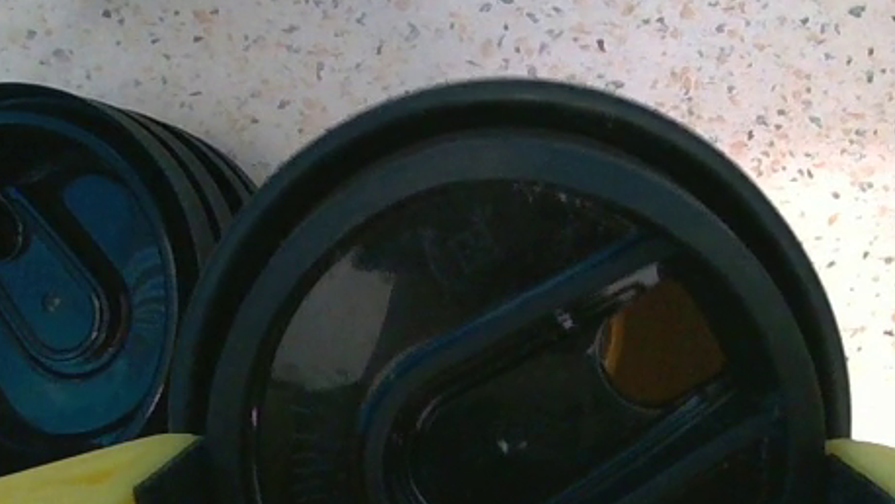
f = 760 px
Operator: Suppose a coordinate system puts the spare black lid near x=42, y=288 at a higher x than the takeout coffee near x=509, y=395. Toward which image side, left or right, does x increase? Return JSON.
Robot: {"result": "left"}
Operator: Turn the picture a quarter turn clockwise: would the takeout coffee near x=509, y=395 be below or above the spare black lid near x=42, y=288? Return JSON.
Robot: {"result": "below"}
